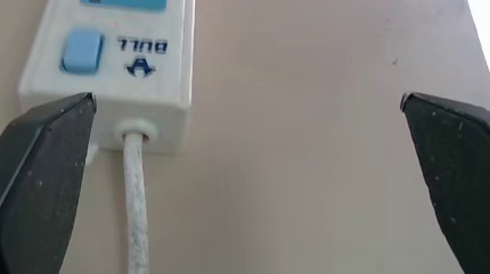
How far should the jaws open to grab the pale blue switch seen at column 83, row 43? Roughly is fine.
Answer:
12 mm.
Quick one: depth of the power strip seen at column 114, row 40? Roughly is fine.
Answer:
159 mm.
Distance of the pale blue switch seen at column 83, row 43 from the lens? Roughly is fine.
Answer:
153 mm.
